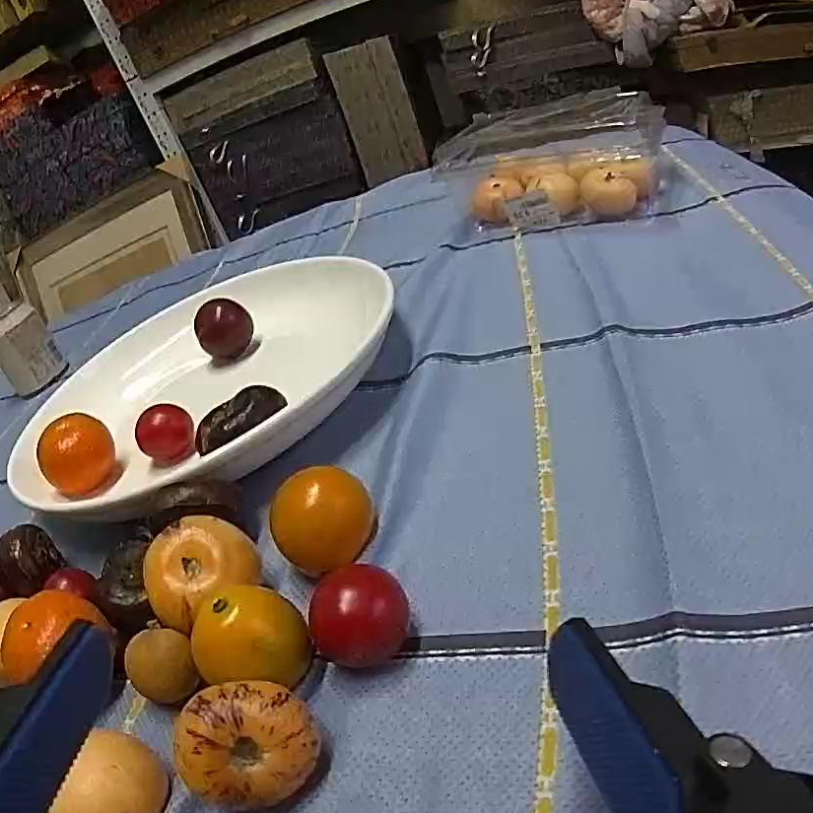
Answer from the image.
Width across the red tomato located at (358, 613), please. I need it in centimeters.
I'd put it at 3.1 cm.

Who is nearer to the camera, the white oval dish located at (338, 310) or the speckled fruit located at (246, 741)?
The speckled fruit is closer.

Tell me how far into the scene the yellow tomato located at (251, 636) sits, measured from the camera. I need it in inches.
The yellow tomato located at (251, 636) sits about 6.9 in away.

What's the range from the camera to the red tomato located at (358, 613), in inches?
It's 6.8 in away.

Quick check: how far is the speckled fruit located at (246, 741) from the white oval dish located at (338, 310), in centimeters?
Roughly 28.9 cm in a straight line.

